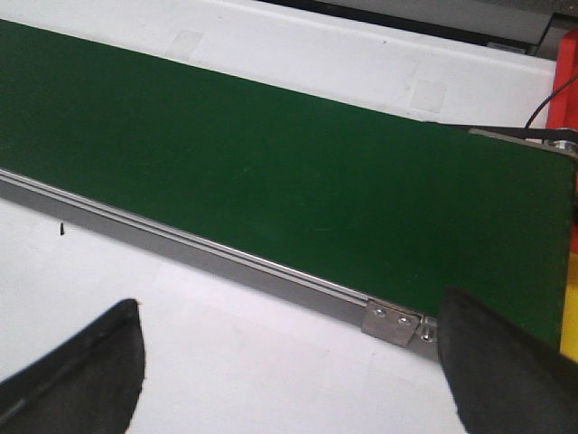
Which of the image's two halves, left or right, should you print if you want the part of the yellow tray near [571, 316] out of the print?
Left

If the camera turned toward the red tray near [568, 63] and badly overshot, from which edge of the view would the red tray near [568, 63] leave, left or right?
Left

